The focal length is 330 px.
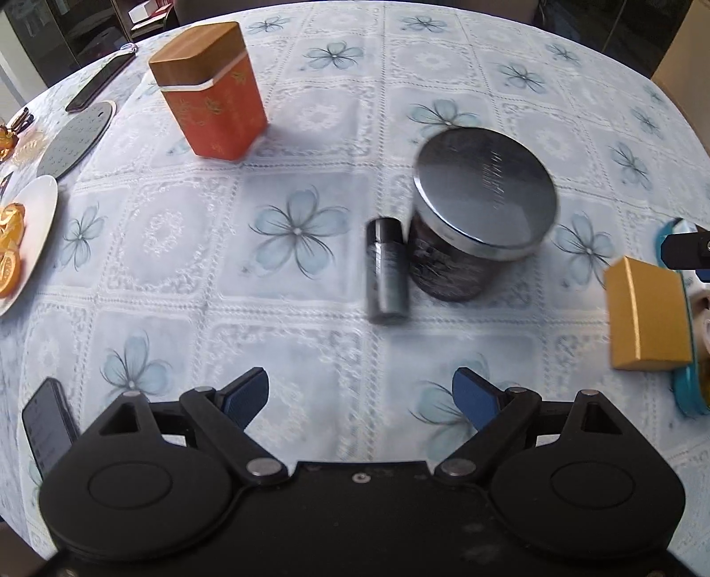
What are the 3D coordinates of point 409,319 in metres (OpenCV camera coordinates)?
(0.034, 0.020, 0.238)

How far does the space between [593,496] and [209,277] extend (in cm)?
27.3

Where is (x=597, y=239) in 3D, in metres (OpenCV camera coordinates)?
(0.229, -0.051, 0.263)

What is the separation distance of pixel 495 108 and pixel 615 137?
7.49 inches

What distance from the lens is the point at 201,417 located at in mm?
77

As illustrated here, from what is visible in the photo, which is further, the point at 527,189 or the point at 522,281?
the point at 522,281

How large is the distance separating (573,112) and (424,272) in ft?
1.172

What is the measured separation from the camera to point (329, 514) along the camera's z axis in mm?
48

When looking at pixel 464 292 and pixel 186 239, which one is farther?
pixel 186 239

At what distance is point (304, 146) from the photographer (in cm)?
29.5

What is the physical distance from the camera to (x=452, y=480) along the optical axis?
0.056 meters

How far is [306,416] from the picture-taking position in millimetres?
215

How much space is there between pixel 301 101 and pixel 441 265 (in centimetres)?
26.2

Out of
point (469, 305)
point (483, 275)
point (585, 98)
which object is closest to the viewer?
point (483, 275)

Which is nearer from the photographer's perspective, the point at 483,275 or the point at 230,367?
the point at 483,275

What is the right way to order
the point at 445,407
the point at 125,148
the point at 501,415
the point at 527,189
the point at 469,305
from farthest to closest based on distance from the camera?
the point at 125,148 → the point at 469,305 → the point at 445,407 → the point at 527,189 → the point at 501,415

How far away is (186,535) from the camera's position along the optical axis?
3.7 centimetres

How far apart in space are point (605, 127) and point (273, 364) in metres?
0.502

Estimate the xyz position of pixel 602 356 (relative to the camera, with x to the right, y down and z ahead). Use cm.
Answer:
(20.4, 5.5, 22.5)

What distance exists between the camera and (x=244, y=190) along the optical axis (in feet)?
0.918

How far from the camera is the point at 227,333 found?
9.23 inches

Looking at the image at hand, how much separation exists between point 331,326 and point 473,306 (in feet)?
0.351

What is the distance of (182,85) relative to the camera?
19.9 cm
